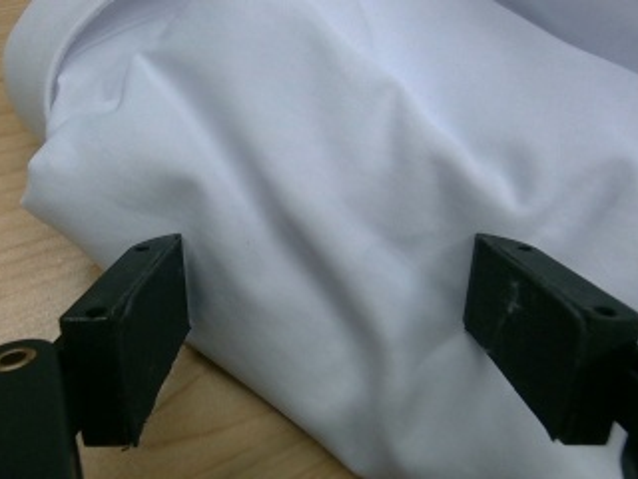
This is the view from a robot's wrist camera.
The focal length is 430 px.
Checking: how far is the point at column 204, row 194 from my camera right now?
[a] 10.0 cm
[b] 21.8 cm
a
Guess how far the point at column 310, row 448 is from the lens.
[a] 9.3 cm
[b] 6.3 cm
a
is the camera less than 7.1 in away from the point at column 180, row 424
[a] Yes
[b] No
a
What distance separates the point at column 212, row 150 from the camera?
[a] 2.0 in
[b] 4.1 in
b
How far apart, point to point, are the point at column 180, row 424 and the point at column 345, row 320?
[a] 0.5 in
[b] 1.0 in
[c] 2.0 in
c
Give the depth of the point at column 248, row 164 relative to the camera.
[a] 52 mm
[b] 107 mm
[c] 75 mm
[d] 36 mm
b
